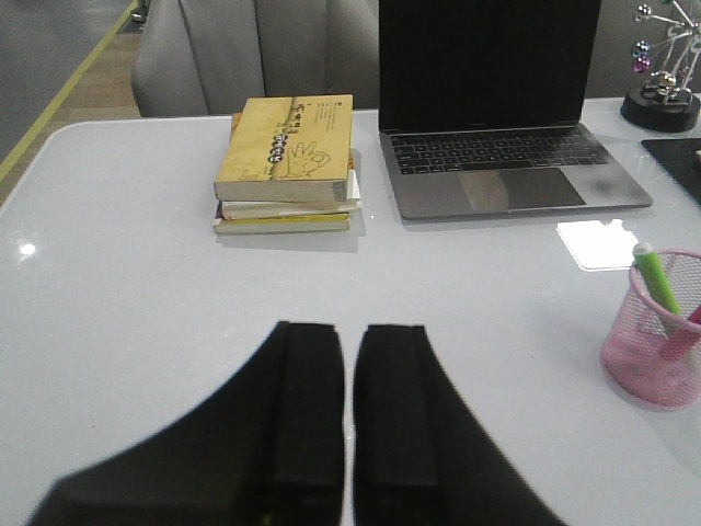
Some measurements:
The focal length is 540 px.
Q1. What's the 3D distance the spot at pixel [531, 238] to the spot at pixel [295, 76] in cm? Return JSON.
A1. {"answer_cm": 66.9}

Q2. Which one is more in the foreground, the spot at pixel [646, 375] or the spot at pixel [295, 76]? Return JSON.
A2. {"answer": "spot at pixel [646, 375]"}

Q3. How far does the spot at pixel [309, 313] lie from the point of view of this shot in cm? Return JSON.
A3. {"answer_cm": 51.8}

Q4. For the spot at pixel [353, 75] and the spot at pixel [531, 238], whose distance to the camera is larger? Return JSON.
A4. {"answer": "spot at pixel [353, 75]"}

Q5. distance camera the spot at pixel [555, 482]
I need it in cm. Return JSON.
A5. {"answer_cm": 38.9}

Q6. Depth of the spot at pixel [352, 159] from the viewer in cm? Return JSON.
A6. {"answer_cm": 69.0}

